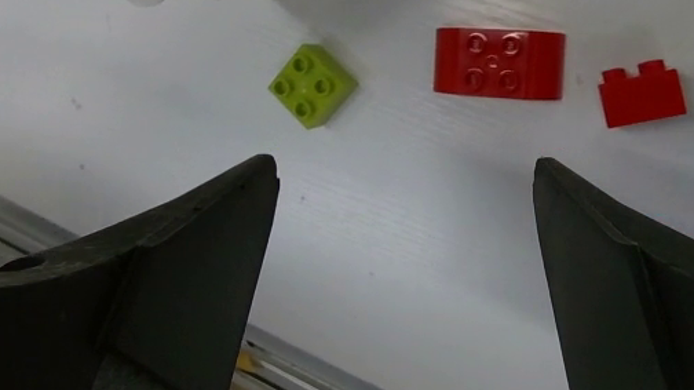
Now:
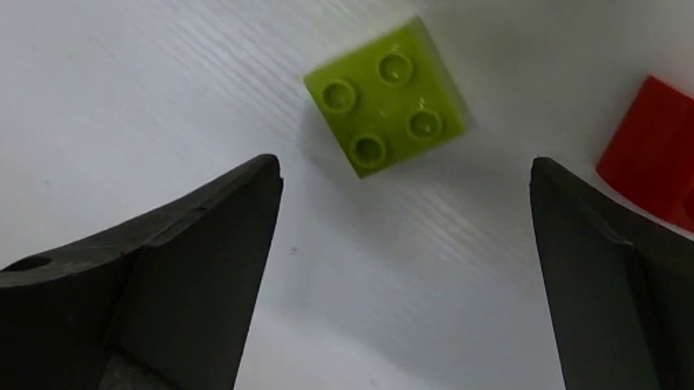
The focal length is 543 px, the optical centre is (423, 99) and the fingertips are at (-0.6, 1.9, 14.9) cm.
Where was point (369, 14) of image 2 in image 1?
[289, 48]
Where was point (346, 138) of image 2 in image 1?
[290, 106]
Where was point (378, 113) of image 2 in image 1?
[301, 89]
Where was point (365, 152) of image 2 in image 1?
[301, 111]
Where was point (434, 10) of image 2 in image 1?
[323, 39]
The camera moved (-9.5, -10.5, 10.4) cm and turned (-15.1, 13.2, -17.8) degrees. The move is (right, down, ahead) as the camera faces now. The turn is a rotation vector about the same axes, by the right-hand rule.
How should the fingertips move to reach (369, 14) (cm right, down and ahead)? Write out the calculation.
Same point in image 1: (289, 48)
Lens distortion: small
With the camera's turn undone = (289, 48) rotated by (15.1, -13.2, 17.8) degrees = (182, -182)
Disparity in y = -182 - 14 = -196 px
Pixels from centre = -182 - 99 = -281 px
Depth = (focal length × move down - pixels from centre × move ahead) / disparity = (543 × (-10.5) - (-281) × 10.4) / (-196) = (-5701.5 - (-2922.4)) / (-196) = -2779.1 / (-196) = 14.2 cm
Right of the camera = (x - centre x) × depth / focal length = (369 - 423) × 14.2 / 543 = -1.4 cm
Down from the camera = (y - centre y) × depth / focal length = (14 - 99) × 14.2 / 543 = -2.2 cm
From the fingertips = (right, down, depth) - fingertips = (-1.4, -2.2, 14.2) - (-0.6, 1.9, 14.9) = (-0.8, -4.1, -0.7) cm
If I closed now, would that point be between the fingertips? no
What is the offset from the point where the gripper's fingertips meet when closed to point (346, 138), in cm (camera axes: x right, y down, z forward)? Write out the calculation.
Same point in image 1: (290, 106)
Lens distortion: small
With the camera's turn undone = (290, 106) rotated by (15.1, -13.2, 17.8) degrees = (168, -113)
Disparity in y = -113 - 138 = -251 px
Pixels from centre = -113 - 99 = -212 px
Depth = (focal length × move down - pixels from centre × move ahead) / disparity = (543 × (-10.5) - (-212) × 10.4) / (-251) = (-5701.5 - (-2204.8)) / (-251) = -3496.7 / (-251) = 13.9 cm
Right of the camera = (x - centre x) × depth / focal length = (346 - 423) × 13.9 / 543 = -2.0 cm
Down from the camera = (y - centre y) × depth / focal length = (138 - 99) × 13.9 / 543 = 1.0 cm
From the fingertips = (right, down, depth) - fingertips = (-2.0, 1.0, 13.9) - (-0.6, 1.9, 14.9) = (-1.4, -0.9, -1.0) cm
If I closed now, would that point be between the fingertips? maybe
